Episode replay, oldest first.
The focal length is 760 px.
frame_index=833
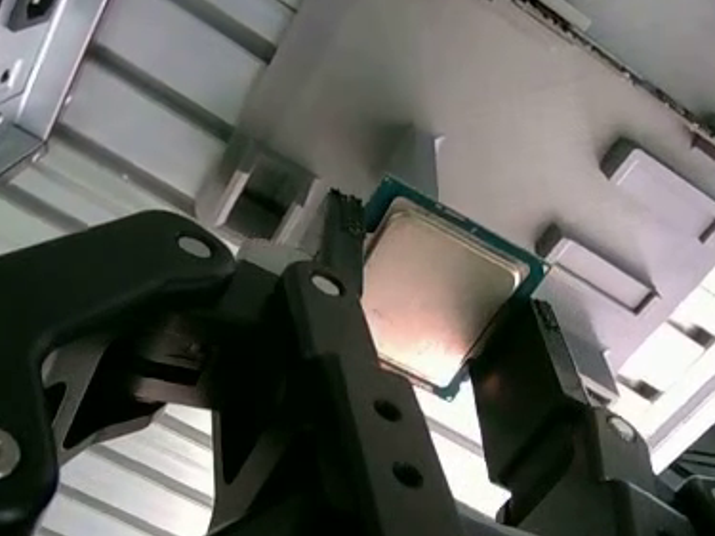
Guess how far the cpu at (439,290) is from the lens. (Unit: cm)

14.9

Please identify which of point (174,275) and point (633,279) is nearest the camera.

point (174,275)

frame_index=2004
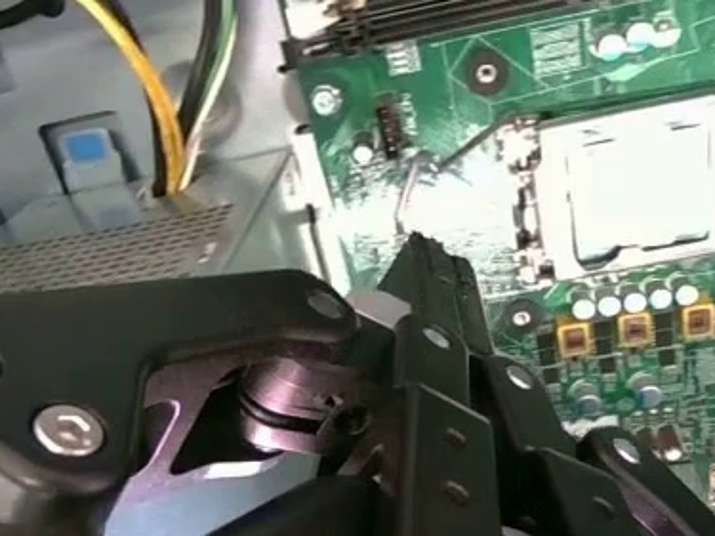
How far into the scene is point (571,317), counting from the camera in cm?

22.9

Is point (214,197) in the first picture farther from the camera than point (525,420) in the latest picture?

yes

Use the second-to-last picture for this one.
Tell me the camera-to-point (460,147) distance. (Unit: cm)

33.0

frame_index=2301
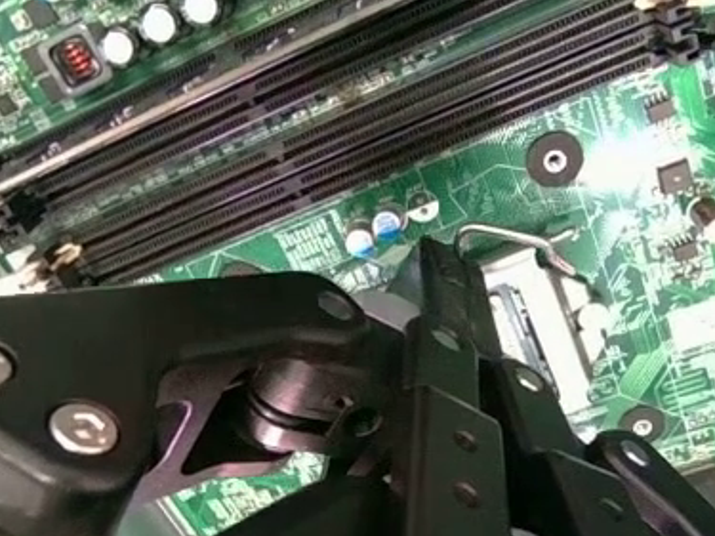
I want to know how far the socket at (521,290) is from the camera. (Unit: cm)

17.0

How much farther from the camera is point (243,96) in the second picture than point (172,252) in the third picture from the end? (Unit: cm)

11.7

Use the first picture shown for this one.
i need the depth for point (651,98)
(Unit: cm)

31.7

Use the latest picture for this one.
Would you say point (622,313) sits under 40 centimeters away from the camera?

yes

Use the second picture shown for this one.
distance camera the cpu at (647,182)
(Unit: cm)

20.5

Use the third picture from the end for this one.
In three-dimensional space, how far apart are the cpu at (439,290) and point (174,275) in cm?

6.3

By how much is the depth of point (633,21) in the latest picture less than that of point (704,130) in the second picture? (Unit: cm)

5.5

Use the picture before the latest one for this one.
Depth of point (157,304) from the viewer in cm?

9.6

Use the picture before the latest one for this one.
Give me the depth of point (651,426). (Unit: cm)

24.6

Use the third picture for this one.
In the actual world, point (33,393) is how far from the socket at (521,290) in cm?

11.8

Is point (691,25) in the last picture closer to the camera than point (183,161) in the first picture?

yes

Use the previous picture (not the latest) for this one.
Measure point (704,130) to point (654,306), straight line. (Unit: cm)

5.2

